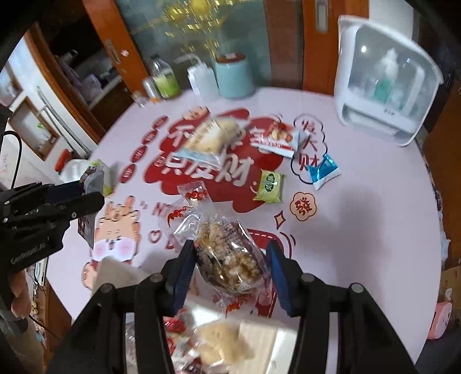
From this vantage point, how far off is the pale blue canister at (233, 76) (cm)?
It's about 41.1 centimetres away.
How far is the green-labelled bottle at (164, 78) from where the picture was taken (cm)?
Looks like 46.9 centimetres.
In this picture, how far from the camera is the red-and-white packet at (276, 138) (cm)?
Somewhere near 31.6 centimetres.
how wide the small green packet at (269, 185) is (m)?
I'd put it at 0.041 metres.
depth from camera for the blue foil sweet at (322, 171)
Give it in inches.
It's roughly 11.6 inches from the lens.
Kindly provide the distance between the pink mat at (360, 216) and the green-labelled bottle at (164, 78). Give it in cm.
Roughly 67.6 centimetres.
